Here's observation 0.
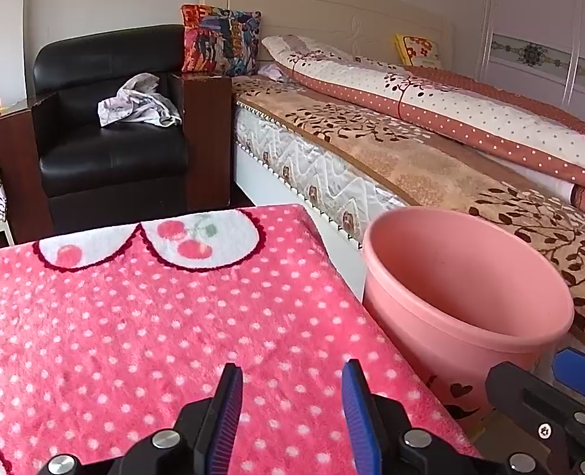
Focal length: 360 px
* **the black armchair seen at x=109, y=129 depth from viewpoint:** 1216 millimeters
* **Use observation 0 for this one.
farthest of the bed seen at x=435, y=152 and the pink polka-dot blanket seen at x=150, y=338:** the bed
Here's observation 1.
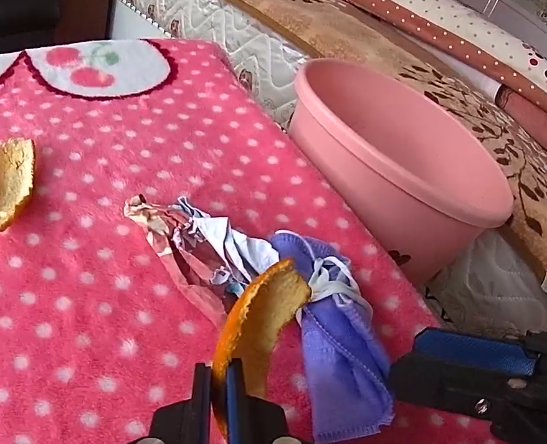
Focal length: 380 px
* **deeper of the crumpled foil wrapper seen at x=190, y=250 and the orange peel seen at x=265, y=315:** the crumpled foil wrapper
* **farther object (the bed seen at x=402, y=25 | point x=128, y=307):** the bed seen at x=402, y=25
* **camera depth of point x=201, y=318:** 162 millimeters
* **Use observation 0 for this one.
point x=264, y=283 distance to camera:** 309 millimeters
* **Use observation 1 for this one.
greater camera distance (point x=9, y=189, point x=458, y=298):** point x=458, y=298
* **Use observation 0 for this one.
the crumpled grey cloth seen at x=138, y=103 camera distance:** 1278 millimeters
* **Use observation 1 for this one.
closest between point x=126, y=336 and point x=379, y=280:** point x=126, y=336
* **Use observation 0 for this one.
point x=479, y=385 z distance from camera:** 251 millimeters
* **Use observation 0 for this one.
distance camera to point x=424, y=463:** 64 millimeters
